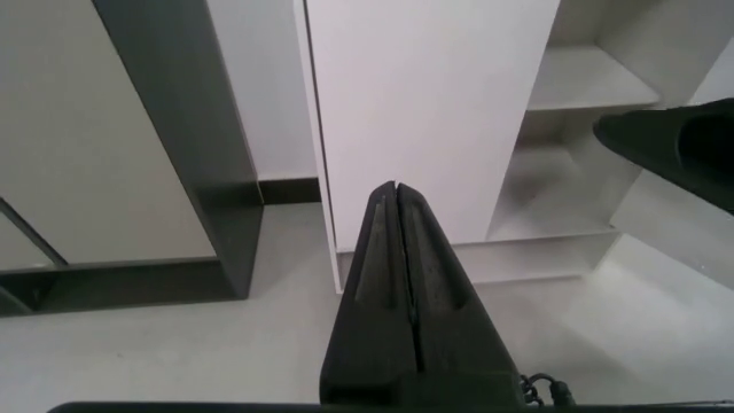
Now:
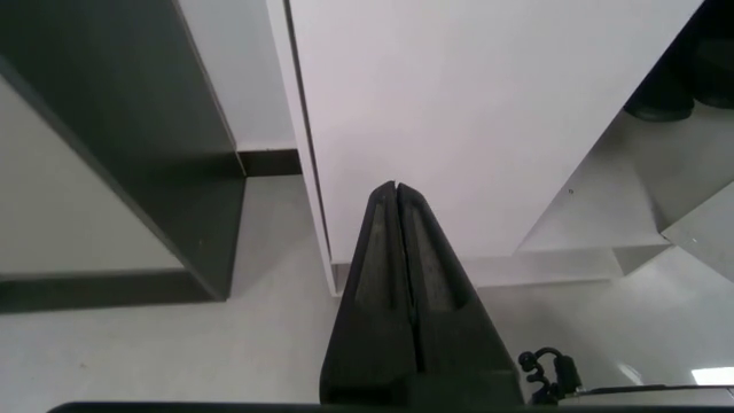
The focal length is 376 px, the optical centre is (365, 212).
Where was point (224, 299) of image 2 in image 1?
[244, 299]
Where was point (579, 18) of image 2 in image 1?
[487, 36]
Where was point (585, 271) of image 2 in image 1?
[558, 268]
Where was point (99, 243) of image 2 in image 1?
[154, 229]
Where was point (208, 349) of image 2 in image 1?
[229, 340]
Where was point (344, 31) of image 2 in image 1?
[343, 48]
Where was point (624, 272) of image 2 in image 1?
[590, 267]
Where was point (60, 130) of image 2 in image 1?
[153, 123]
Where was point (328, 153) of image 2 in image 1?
[334, 139]
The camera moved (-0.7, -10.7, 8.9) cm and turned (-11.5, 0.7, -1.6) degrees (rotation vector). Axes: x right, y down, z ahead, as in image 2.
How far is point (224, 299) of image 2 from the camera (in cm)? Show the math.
Match in image 1: (244, 299)
Lens distortion: small
With the camera's turn undone = (244, 299) rotated by (11.5, -0.7, 1.6) degrees = (241, 219)
Disparity in y = 219 - 299 = -80 px
Pixels from centre = 219 - 212 = 7 px
Depth = (focal length * move down - pixels from centre * move ahead) / disparity = (376 * (-10.7) - 7 * 8.9) / (-80) = (-4023.2 - 62.3) / (-80) = -4085.5 / (-80) = 51.1 cm
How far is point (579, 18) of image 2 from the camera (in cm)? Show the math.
Match in image 1: (487, 36)
Lens distortion: small
With the camera's turn undone = (487, 36) rotated by (11.5, -0.7, 1.6) degrees = (504, -62)
Disparity in y = -62 - 18 = -80 px
Pixels from centre = -62 - 212 = -274 px
Depth = (focal length * move down - pixels from centre * move ahead) / disparity = (376 * (-10.7) - (-274) * 8.9) / (-80) = (-4023.2 - (-2438.6)) / (-80) = -1584.6 / (-80) = 19.8 cm
